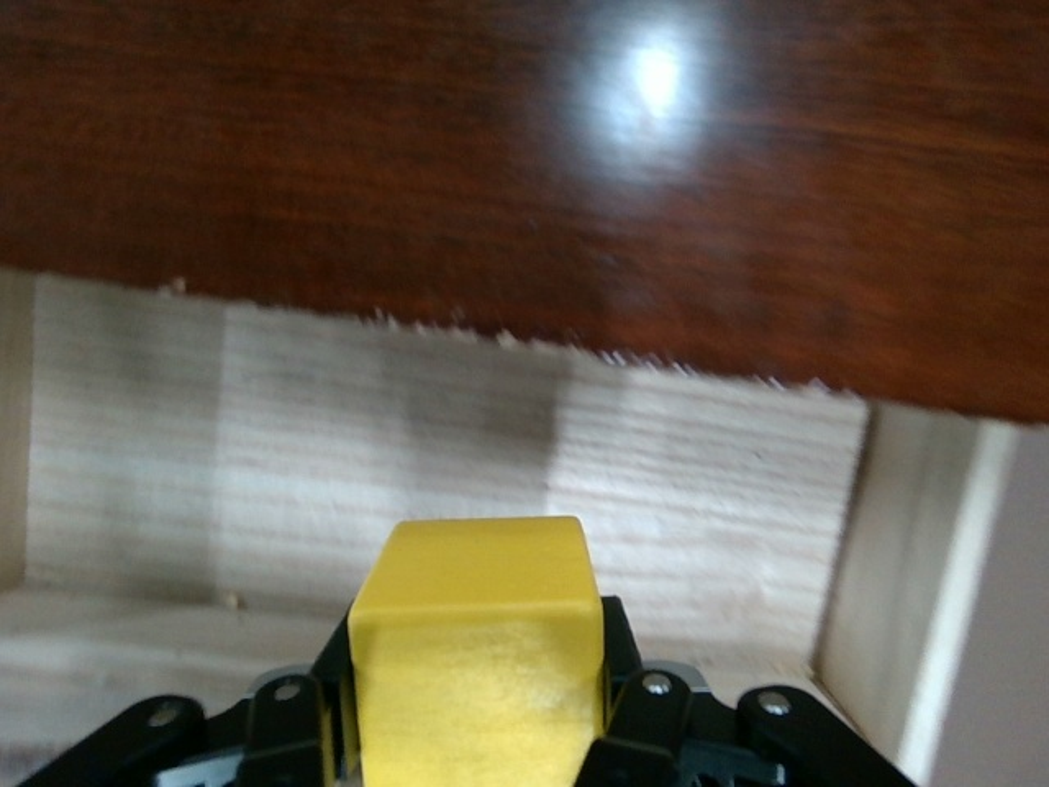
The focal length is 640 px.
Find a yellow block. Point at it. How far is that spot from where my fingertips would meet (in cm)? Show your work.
Where the fingertips would meet: pixel (486, 627), depth ≈ 16.4 cm
Yellow block: pixel (479, 643), depth ≈ 13.3 cm
Ahead = object depth - fingertip depth = 13.3 - 16.4 = -3.1 cm
Right of the fingertips ≈ 0.1 cm
Down from the fingertips ≈ -0.8 cm
Total distance = √(ahead² + right² + down²) = √((-3.1)² + 0.1² + (-0.8)²) = 3.2 cm
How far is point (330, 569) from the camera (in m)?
0.24
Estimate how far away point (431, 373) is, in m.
0.23
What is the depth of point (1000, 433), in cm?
19.2
